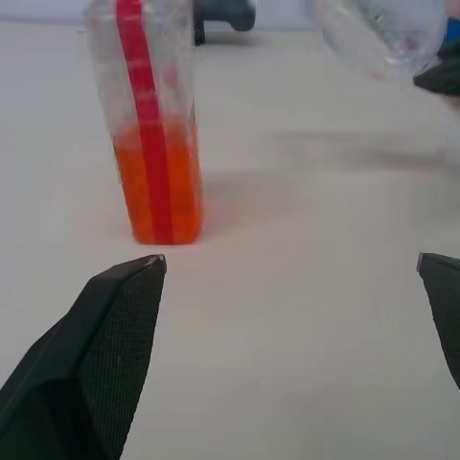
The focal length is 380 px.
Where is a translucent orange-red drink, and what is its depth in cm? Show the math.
Position in the image: (167, 219)
Edge pixels: (122, 186), (199, 180)
Apparent span = √((199 − 122)² + (186 − 180)²) = 77 px
Real span ≈ 4.4 cm
Depth = focal length × real span ÷ apparent span = 380 × 4.4 ÷ 77 = 21.7 cm
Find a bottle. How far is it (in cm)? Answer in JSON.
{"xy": [139, 38], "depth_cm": 17.6}
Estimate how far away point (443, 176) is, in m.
0.298
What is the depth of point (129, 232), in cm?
23.6
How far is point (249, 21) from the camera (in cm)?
55.2
